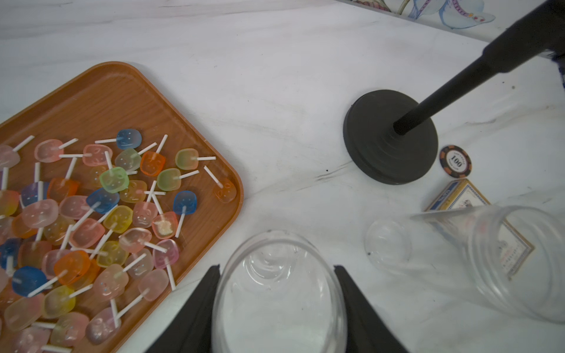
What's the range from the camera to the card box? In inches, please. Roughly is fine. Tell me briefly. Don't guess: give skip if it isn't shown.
I'd estimate 8 inches.
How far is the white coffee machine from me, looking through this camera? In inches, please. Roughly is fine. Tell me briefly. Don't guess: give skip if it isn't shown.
skip
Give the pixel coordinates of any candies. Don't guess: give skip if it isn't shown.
x=87, y=235
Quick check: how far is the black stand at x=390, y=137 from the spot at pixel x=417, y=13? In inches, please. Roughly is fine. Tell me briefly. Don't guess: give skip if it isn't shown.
Somewhere around 10 inches.
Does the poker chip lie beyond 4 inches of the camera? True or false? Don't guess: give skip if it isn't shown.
True
